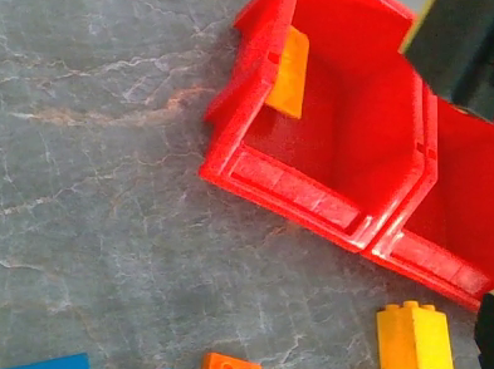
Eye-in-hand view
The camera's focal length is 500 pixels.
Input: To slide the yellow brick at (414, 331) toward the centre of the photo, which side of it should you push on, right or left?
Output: right
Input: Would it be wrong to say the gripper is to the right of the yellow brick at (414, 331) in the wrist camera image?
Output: yes
